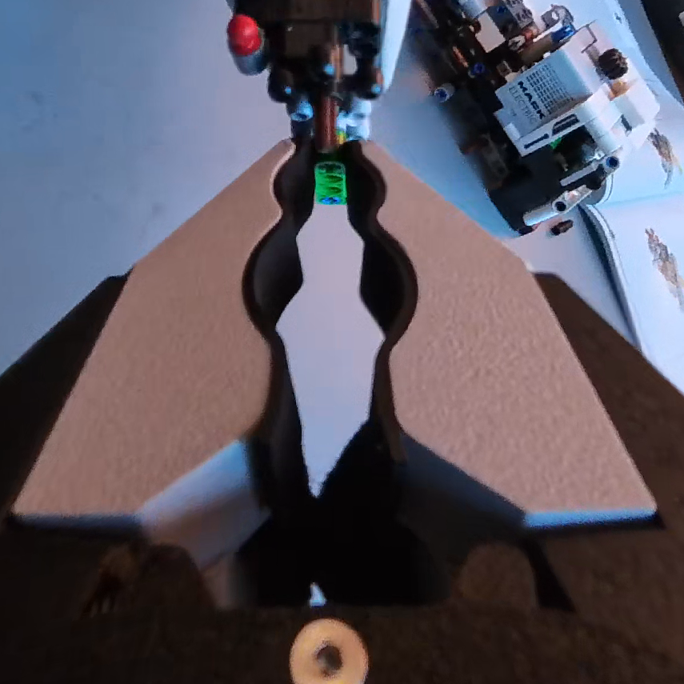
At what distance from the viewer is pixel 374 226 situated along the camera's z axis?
10.3 centimetres

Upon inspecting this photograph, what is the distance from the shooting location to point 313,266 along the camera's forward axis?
229 millimetres

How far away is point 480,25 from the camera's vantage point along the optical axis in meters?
0.30

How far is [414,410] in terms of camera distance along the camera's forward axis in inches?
3.05

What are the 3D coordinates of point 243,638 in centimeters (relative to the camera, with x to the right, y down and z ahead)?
(-0.8, 2.2, 5.7)

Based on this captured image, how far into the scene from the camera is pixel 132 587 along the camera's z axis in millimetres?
64

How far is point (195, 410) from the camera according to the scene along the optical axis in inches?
3.05

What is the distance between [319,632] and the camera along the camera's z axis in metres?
0.06

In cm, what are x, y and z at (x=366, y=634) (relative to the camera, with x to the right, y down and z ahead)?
(0.2, 2.2, 5.7)

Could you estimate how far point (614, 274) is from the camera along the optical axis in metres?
0.34

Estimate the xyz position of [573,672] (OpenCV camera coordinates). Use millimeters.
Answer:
(18, 24, 55)

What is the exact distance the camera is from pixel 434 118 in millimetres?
291
